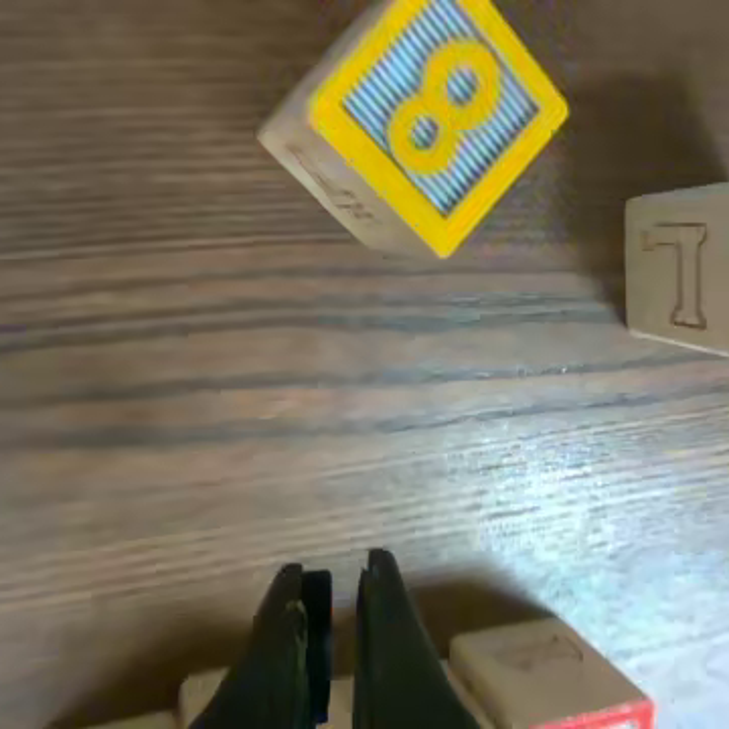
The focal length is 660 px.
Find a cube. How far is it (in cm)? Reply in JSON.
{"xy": [545, 685], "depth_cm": 13.4}
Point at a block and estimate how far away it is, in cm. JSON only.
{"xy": [424, 112], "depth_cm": 9.2}
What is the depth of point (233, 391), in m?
0.124
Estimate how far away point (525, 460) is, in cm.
14.7
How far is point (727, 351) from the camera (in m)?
0.122
